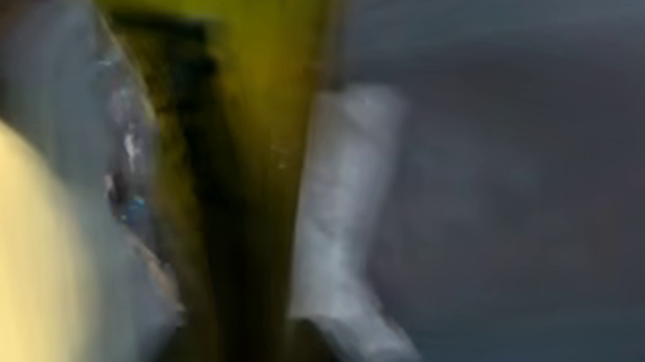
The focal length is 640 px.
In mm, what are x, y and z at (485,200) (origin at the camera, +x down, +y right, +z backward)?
(7, 63, -265)

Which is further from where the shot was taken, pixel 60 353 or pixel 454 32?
pixel 454 32

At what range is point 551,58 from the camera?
0.883ft

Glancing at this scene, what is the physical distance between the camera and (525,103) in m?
0.267

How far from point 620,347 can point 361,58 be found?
0.148 metres

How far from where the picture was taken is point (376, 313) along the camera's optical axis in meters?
0.260

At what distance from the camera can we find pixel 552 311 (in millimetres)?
263

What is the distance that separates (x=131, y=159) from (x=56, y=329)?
0.245 ft

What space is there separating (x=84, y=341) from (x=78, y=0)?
140 mm

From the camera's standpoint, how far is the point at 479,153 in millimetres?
265

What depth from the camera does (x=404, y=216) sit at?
0.263 metres

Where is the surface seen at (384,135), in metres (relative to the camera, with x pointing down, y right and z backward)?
(-0.019, 0.024, -0.265)

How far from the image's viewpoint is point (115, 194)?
251mm

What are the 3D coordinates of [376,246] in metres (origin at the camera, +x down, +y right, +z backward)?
(0.025, 0.020, -0.261)

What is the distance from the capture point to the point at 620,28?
0.891ft

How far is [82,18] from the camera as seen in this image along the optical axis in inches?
9.98

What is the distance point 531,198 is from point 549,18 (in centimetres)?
7.4

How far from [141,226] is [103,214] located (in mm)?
16
